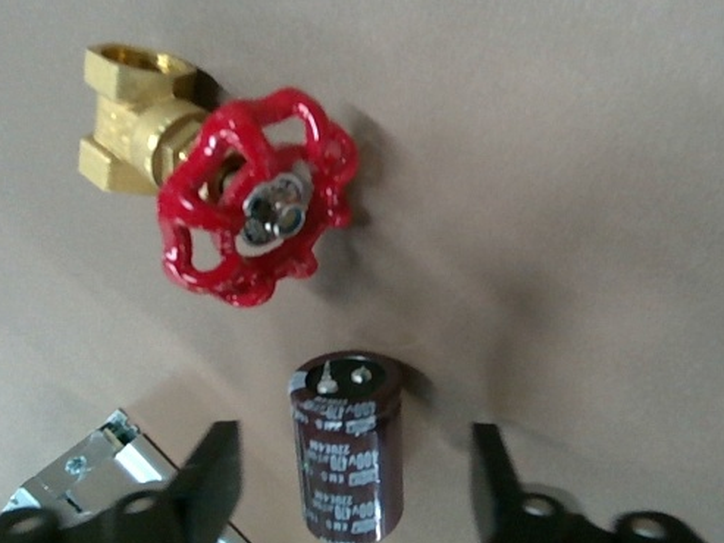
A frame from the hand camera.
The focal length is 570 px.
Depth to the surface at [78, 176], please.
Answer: The surface at [78, 176] is at a depth of 18.6 cm.
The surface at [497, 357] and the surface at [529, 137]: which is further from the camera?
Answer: Given the surface at [497, 357] and the surface at [529, 137], the farther one from the lens is the surface at [497, 357].
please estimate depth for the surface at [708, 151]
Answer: From the lens, the surface at [708, 151] is about 11.1 cm away.
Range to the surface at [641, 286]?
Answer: From the viewpoint of this photo, the surface at [641, 286] is 12.7 cm away.
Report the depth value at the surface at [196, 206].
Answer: From where the picture was taken, the surface at [196, 206] is about 10.8 cm away.
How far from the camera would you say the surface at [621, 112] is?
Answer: The scene depth at the surface at [621, 112] is 11.5 cm.
